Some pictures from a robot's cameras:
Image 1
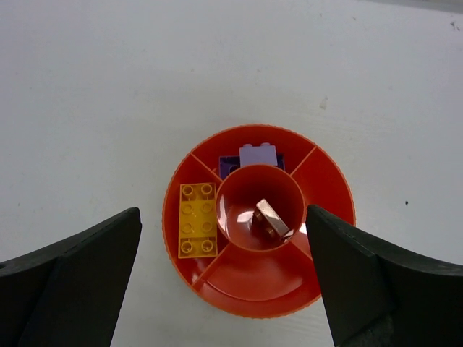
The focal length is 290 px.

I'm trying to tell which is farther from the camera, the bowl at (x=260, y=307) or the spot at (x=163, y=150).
the spot at (x=163, y=150)
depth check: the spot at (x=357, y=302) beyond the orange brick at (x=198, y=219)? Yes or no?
no
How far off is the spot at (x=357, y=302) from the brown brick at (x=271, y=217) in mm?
122 millimeters
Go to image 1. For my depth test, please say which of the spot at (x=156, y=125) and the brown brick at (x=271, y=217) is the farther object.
the spot at (x=156, y=125)
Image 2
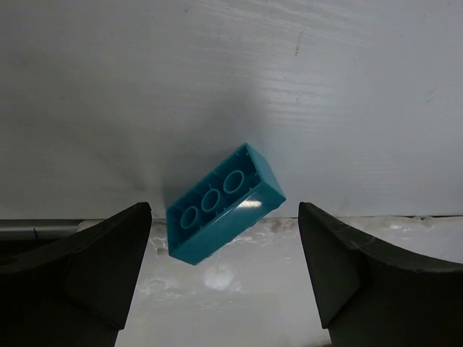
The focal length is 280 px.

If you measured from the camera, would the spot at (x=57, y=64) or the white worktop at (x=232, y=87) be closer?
the spot at (x=57, y=64)
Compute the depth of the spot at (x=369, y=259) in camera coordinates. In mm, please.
74 millimeters
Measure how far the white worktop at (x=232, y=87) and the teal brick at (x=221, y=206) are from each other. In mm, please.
53 millimeters
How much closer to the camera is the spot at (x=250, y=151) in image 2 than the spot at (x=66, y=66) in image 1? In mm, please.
243 millimeters
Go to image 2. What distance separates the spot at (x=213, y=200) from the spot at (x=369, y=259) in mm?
77 millimeters
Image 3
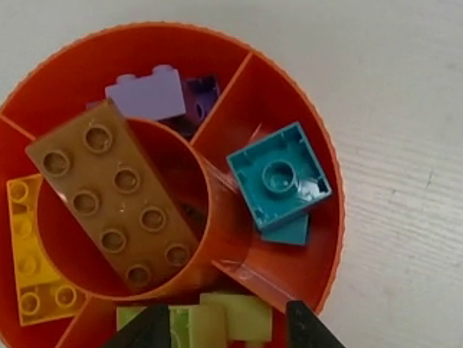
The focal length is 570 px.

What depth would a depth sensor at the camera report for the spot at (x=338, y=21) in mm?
311 millimeters
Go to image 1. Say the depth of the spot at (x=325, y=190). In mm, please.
253 millimeters
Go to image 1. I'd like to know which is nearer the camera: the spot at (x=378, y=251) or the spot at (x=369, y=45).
the spot at (x=378, y=251)
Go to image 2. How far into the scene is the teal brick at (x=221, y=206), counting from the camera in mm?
127 millimeters
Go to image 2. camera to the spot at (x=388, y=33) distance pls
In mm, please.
124 millimeters
